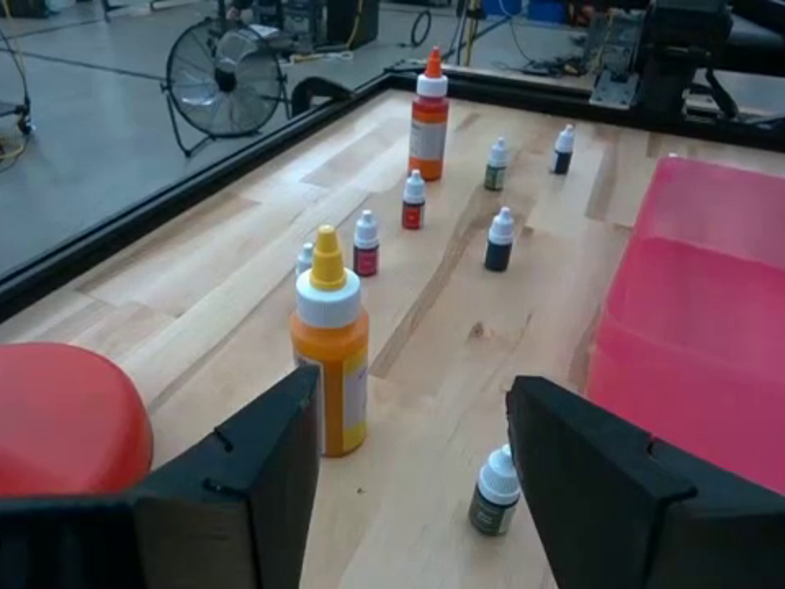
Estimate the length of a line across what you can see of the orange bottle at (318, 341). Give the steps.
Actual size ≈ 3.4 cm
Opposite edges: (291, 341), (368, 341)
Apparent size = 368 − 291 = 77 px
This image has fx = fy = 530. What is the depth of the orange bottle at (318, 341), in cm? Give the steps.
Depth = focal length × actual size / apparent size = 530 × 3.4 / 77 = 23.4 cm
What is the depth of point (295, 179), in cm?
53.2
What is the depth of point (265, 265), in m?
0.408
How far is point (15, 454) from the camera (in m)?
0.235
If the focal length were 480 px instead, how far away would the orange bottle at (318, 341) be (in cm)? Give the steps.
Depth = focal length × actual size / apparent size = 480 × 3.4 / 77 = 21.2 cm
